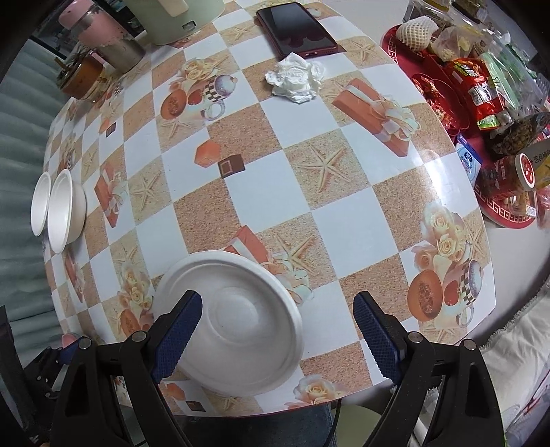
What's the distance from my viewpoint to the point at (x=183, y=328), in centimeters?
It's 8.4cm away.

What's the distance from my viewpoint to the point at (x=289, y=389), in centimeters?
It's 16.1cm away.

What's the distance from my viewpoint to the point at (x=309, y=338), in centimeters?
It's 16.1cm away.

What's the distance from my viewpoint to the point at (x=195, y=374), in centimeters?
It's 14.0cm away.

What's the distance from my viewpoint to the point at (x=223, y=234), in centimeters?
It's 17.4cm away.

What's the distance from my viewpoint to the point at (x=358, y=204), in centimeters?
It's 15.9cm away.

